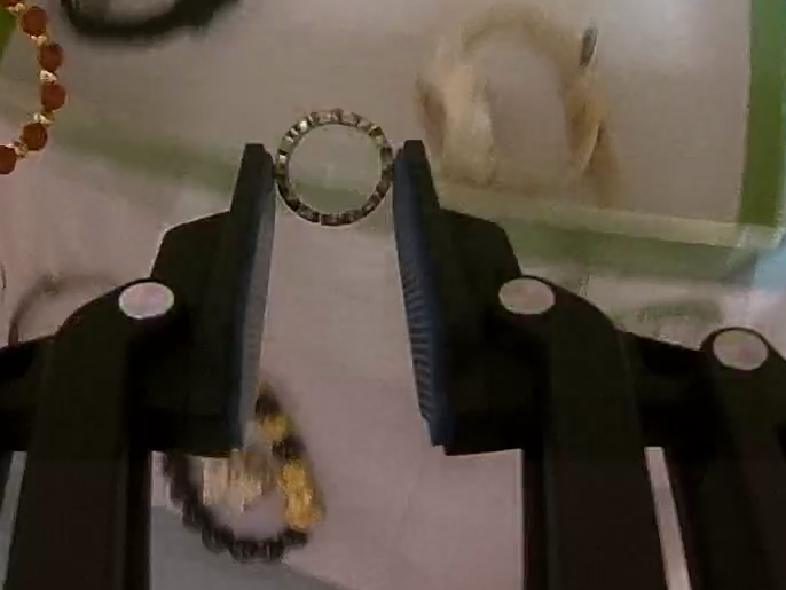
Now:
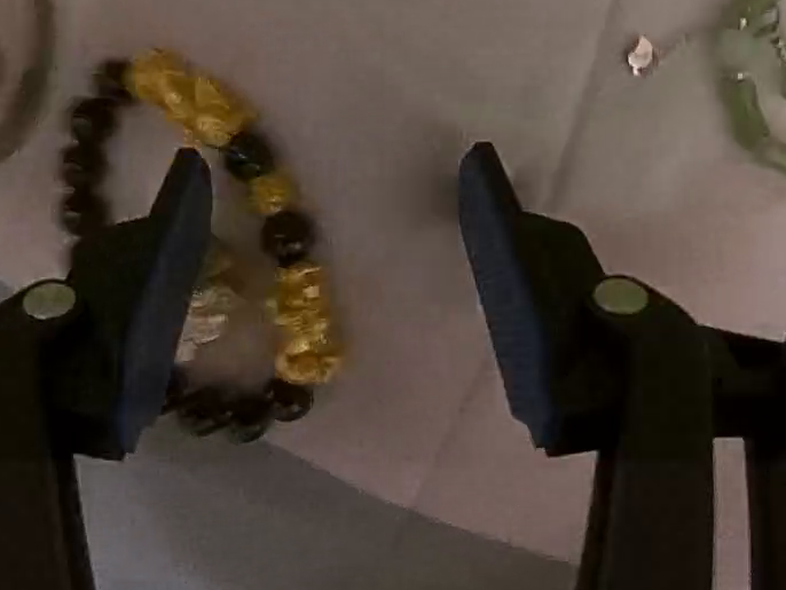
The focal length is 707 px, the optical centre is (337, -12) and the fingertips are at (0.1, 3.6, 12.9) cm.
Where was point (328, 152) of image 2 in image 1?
[311, 400]
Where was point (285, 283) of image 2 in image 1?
[288, 472]
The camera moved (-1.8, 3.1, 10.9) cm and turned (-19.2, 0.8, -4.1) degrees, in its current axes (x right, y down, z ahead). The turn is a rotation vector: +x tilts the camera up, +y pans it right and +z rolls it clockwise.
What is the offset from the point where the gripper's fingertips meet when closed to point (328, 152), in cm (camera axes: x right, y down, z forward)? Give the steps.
In image 1: (311, 400)
Lens distortion: too large to triangulate
Estimated depth ~ 12.9 cm
Right of the camera = (x - centre x) * depth / focal length = (328 - 337) * 12.9 / 707 = -0.2 cm
Down from the camera = (y - centre y) * depth / focal length = (152 - (-12)) * 12.9 / 707 = 3.0 cm
Offset = (right, down, depth) - fingertips = (-0.2, 3.0, 12.9) - (0.1, 3.6, 12.9) = (-0.3, -0.6, 0.0) cm
Is that point where the fingertips would close? yes
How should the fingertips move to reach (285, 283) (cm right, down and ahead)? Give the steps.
In image 1: (288, 472)
Lens distortion: too large to triangulate
Estimated depth ~ 11.9 cm
Right of the camera ~ -0.9 cm
Down from the camera ~ 5.3 cm
Offset = (right, down, depth) - fingertips = (-0.9, 5.3, 11.9) - (0.1, 3.6, 12.9) = (-1.0, 1.7, -1.0) cm
Is that point where the fingertips would close? maybe
